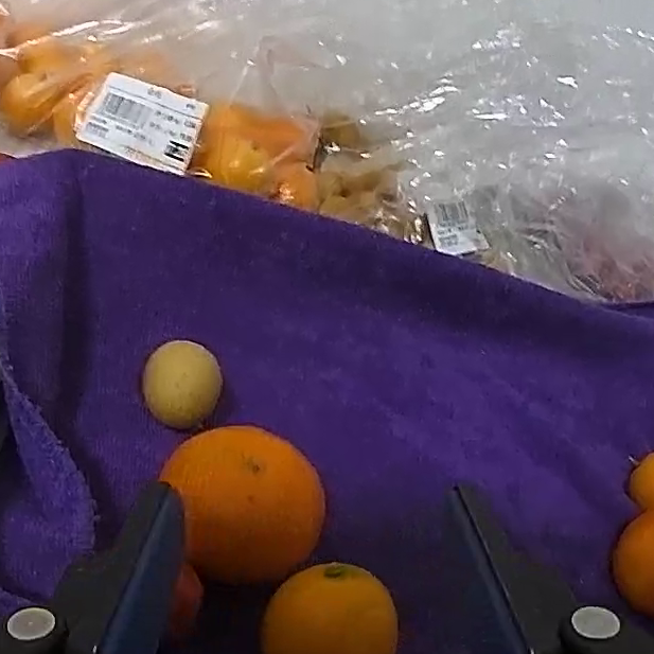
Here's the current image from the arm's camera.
Is the small yellow fruit near (184, 378)'s width bigger than 0.5 inches? Format: JSON
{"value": true}

Between the orange near (332, 626) and the purple towel, which is nearer the lens? Format: JSON
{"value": "orange"}

Range to the small yellow fruit near (184, 378)? Measure in inches. Format: JSON
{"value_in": 7.1}

